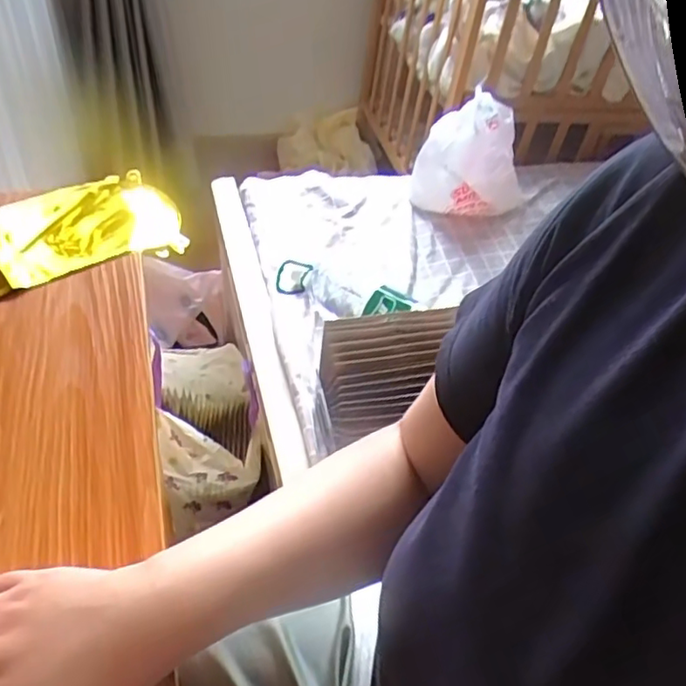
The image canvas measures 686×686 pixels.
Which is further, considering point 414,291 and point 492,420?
point 414,291

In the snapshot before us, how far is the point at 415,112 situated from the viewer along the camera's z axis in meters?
1.567

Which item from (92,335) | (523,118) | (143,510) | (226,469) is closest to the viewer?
(143,510)

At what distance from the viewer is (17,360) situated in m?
0.480

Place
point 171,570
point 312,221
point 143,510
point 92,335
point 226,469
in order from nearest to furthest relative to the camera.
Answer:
point 171,570
point 143,510
point 92,335
point 226,469
point 312,221

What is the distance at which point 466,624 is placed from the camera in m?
0.268

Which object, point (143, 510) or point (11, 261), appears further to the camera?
point (11, 261)

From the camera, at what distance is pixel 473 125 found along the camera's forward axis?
113.9 centimetres

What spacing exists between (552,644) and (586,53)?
138.4 centimetres

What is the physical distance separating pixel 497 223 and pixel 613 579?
111.4cm

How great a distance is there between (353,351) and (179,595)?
487 millimetres

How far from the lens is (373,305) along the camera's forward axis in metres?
0.974

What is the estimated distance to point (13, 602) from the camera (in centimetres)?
32.8

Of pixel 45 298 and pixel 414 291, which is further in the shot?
pixel 414 291

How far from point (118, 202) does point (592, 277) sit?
0.527 meters

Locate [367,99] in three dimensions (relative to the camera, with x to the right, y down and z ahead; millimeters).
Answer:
(70, -716, 1820)

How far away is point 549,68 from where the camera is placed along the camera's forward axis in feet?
4.409

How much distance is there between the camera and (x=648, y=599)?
20.9 cm

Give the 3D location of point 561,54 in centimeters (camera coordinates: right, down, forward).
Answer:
(47.2, -62.3, 134.0)

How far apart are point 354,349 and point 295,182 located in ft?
1.973

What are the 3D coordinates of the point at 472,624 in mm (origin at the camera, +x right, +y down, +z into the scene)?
(55, 120, 265)

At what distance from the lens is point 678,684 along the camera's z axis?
19.8 cm

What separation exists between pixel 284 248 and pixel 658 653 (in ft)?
3.092
